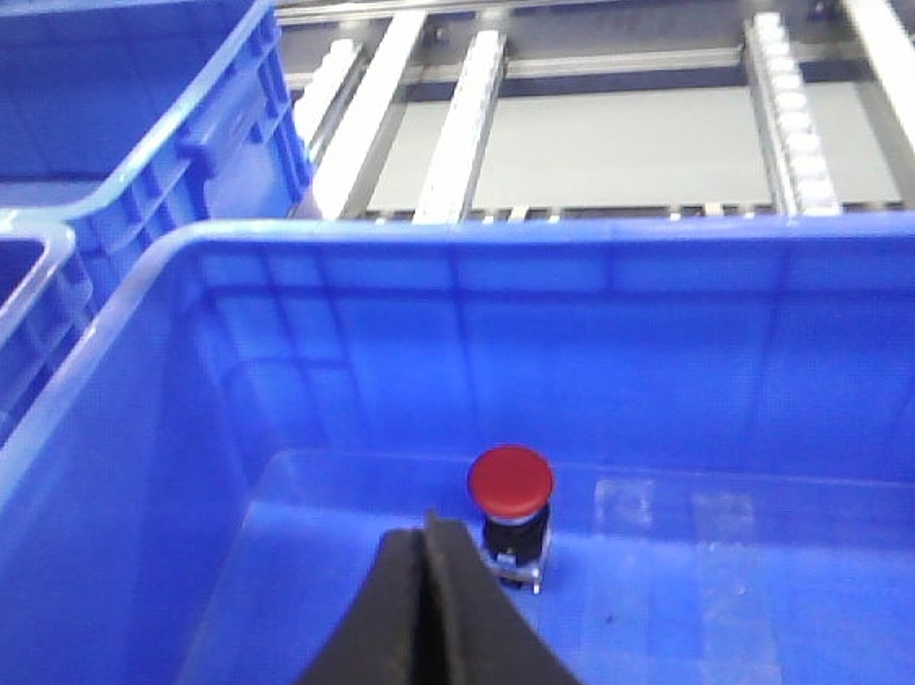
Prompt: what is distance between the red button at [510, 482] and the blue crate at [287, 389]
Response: 14.7 centimetres.

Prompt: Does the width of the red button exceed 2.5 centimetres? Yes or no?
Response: Yes.

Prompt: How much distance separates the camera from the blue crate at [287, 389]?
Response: 44.0 centimetres.

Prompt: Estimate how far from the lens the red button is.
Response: 35.5 centimetres.

